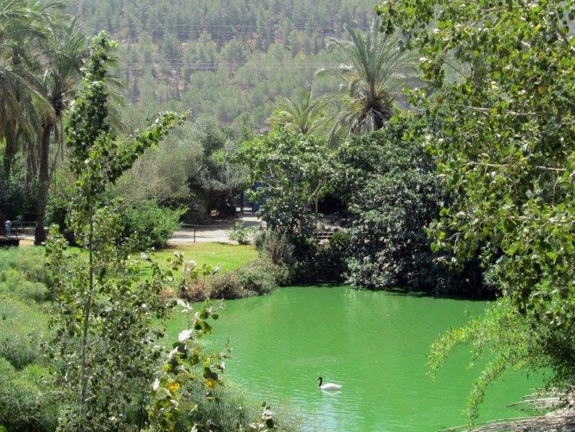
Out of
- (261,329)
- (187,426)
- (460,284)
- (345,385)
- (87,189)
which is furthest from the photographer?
(460,284)

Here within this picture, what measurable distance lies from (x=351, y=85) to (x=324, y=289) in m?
10.2

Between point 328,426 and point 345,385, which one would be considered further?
point 345,385

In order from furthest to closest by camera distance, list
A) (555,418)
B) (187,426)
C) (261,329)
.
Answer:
(261,329), (555,418), (187,426)

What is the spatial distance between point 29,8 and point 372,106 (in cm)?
1452

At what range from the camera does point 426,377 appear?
21.4m

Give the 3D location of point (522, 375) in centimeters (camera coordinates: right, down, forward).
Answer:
(507, 344, 2112)

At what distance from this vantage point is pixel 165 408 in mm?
4703

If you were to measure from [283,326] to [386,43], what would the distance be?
49.3 feet

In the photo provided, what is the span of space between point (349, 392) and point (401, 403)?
1.31m

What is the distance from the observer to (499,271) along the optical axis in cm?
696

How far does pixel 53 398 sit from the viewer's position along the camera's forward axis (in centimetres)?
1061

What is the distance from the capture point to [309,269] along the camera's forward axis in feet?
114

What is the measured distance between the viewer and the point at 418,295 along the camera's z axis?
106ft

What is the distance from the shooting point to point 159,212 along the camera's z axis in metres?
36.9

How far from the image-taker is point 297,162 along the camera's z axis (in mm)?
34629

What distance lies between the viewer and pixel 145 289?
8966mm

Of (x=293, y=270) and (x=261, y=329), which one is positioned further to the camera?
(x=293, y=270)

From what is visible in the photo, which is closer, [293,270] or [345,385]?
[345,385]

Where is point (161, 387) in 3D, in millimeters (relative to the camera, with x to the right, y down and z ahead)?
(-602, 819, 4617)

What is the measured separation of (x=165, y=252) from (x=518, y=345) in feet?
73.1

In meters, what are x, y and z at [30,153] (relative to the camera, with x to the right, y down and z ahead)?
(-8.93, -2.19, 33.41)

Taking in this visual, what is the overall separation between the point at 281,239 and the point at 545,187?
27.2 metres
